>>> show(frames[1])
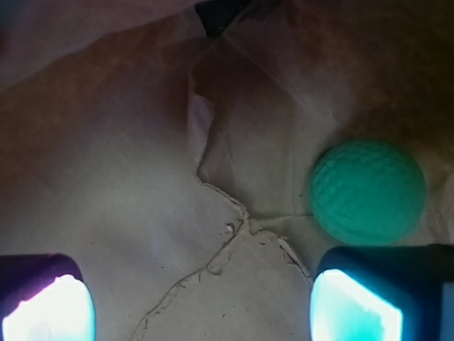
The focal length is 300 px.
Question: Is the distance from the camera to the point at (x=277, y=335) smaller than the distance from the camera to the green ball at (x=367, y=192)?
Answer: Nope

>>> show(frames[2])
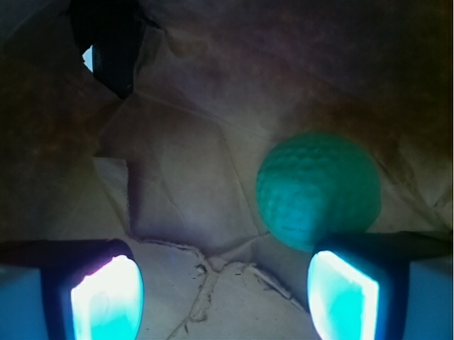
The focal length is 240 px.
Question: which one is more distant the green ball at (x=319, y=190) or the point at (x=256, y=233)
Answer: The point at (x=256, y=233)

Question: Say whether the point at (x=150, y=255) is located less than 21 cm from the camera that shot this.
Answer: Yep

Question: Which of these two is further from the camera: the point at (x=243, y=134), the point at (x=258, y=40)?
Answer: The point at (x=243, y=134)

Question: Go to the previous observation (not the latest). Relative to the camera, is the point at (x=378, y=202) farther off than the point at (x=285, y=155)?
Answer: Nope

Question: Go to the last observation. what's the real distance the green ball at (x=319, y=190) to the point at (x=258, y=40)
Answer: 5.2 cm

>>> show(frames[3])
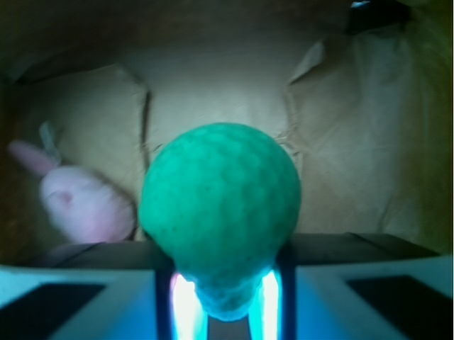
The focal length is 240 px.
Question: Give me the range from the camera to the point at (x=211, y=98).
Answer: 16.5 cm

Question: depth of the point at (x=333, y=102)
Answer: 15.6 cm

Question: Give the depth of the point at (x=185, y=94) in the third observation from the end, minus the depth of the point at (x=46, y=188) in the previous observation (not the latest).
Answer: 3.4 cm

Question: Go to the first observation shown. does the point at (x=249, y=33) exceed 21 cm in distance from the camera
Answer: Nope

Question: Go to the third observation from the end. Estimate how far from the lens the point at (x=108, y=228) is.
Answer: 12.2 cm

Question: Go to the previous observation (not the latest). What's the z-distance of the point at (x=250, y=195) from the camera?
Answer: 9.9 cm

